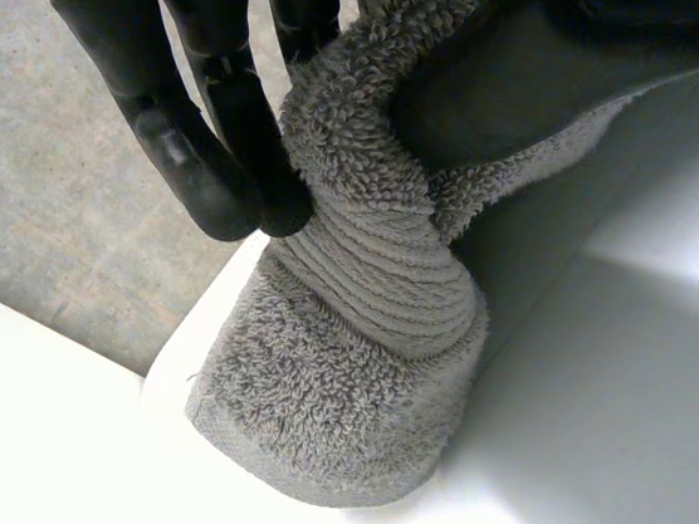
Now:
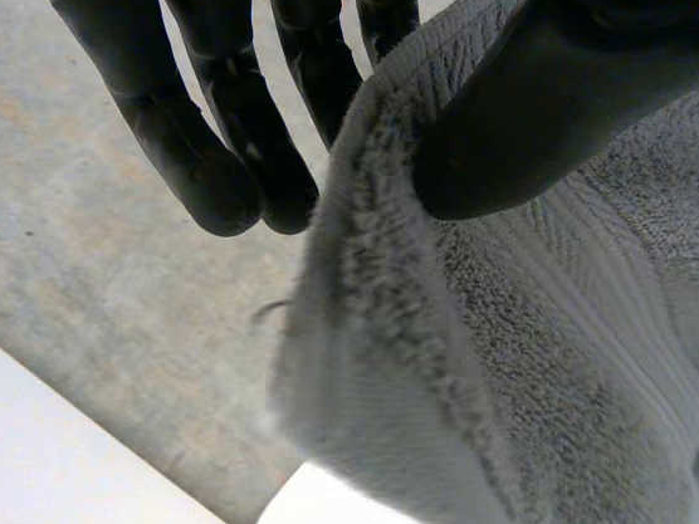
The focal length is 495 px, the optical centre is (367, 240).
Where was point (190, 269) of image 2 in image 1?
[34, 108]
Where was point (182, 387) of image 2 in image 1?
[51, 238]
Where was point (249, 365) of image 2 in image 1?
[122, 211]
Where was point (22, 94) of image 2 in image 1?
out of view
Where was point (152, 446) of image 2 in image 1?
[29, 299]
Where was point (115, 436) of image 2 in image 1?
out of view
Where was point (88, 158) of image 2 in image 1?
out of view
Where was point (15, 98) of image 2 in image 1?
out of view
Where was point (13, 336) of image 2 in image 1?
out of view
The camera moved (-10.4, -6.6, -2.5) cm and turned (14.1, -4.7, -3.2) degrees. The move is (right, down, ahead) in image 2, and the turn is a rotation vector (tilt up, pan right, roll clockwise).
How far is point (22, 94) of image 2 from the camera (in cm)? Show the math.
Match in image 1: out of view, so can't triangulate
Depth by eye: about 61.2 cm
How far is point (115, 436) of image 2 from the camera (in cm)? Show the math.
Match in image 1: out of view, so can't triangulate
Depth by eye: about 63.5 cm
